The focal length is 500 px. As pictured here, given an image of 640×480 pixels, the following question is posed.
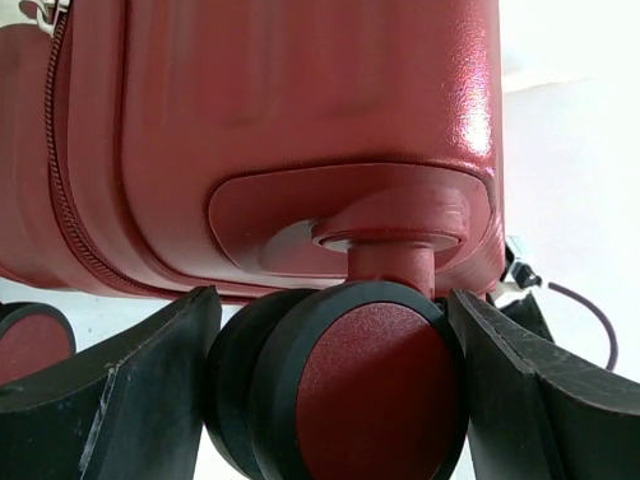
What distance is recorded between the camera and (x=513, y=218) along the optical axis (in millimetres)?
947

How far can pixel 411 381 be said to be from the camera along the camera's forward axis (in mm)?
112

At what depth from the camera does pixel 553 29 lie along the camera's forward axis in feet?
2.656

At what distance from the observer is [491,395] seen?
0.105 metres

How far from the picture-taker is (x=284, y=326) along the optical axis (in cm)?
11.1

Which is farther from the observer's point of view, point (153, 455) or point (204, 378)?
point (204, 378)

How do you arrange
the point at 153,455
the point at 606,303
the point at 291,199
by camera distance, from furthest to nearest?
the point at 606,303 → the point at 291,199 → the point at 153,455

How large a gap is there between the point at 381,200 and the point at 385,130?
0.017 m

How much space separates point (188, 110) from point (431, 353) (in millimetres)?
88

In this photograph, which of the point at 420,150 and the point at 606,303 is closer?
the point at 420,150

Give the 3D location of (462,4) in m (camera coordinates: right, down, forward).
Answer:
(0.036, -0.059, 0.122)

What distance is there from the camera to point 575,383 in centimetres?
7.4

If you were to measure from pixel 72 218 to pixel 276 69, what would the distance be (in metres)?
0.079

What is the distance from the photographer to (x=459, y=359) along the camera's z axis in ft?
0.383

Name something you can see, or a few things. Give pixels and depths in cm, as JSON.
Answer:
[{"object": "black-rimmed red wheel", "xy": [372, 410], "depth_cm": 10.8}]

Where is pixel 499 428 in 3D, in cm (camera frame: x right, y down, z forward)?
(3.7, 3.9, 10.1)

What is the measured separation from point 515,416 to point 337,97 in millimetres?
81

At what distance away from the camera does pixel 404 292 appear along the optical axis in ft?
0.373
